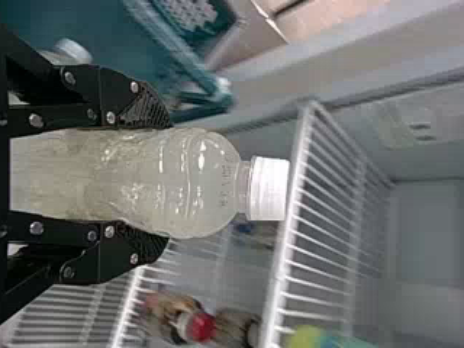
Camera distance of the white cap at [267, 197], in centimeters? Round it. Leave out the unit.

15

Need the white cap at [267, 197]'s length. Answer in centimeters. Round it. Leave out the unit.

3

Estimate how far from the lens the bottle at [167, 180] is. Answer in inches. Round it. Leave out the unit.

5

